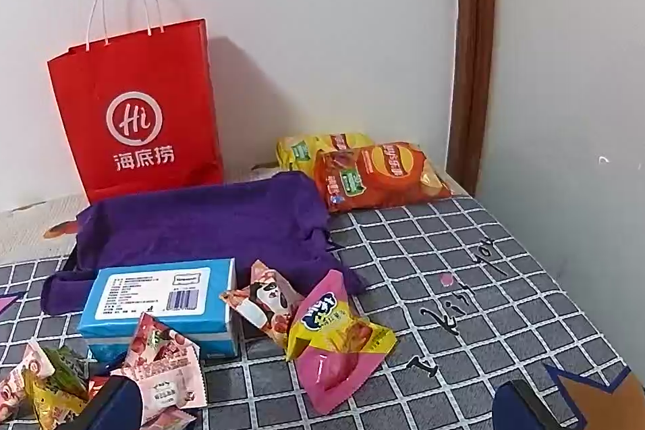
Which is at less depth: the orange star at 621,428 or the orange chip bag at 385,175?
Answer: The orange star
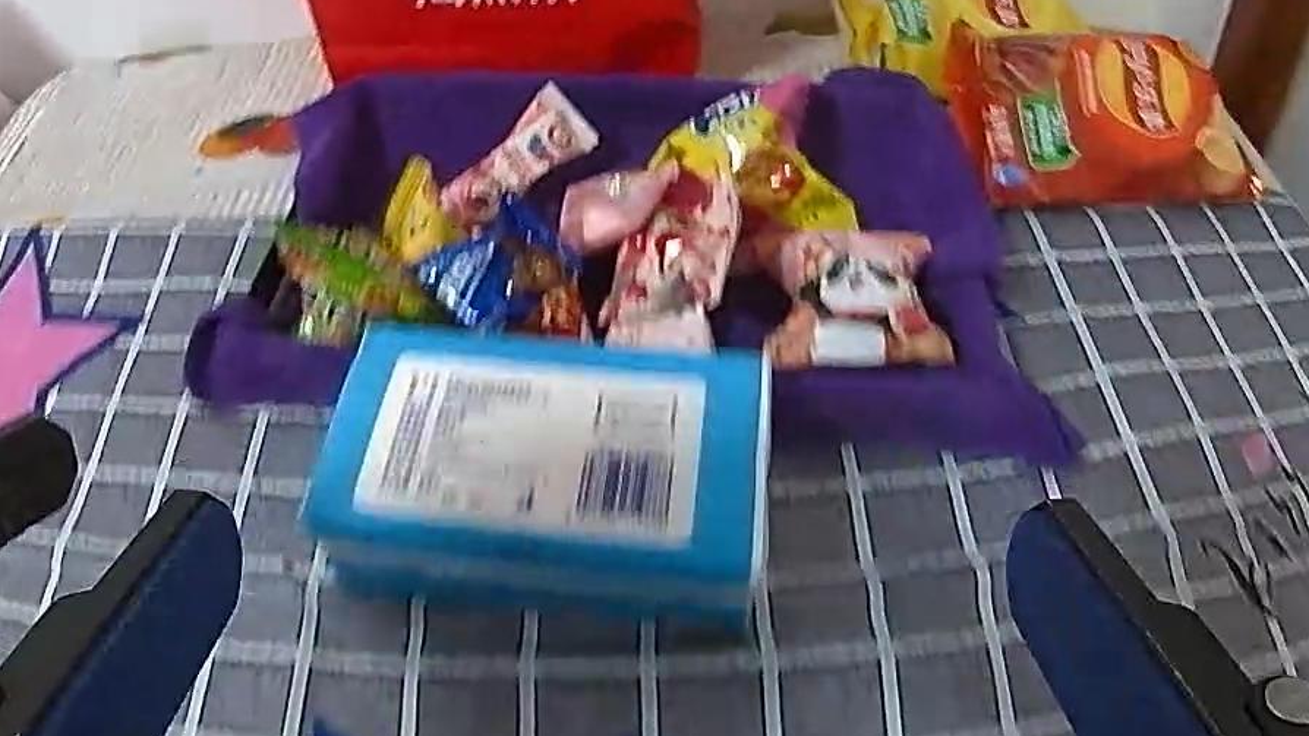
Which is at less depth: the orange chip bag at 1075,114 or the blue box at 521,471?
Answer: The blue box
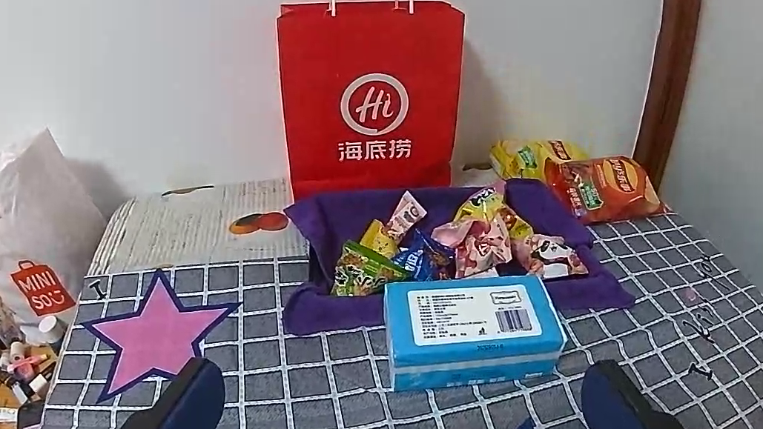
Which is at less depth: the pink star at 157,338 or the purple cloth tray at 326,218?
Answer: The pink star
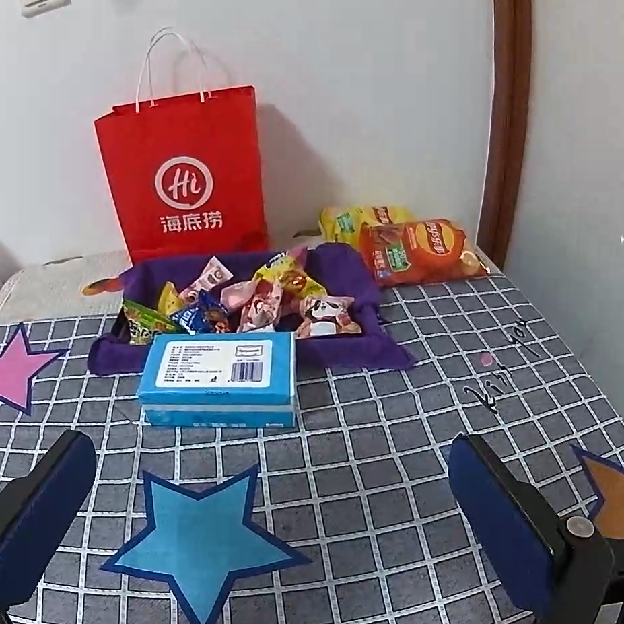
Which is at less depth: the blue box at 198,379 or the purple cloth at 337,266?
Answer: The blue box
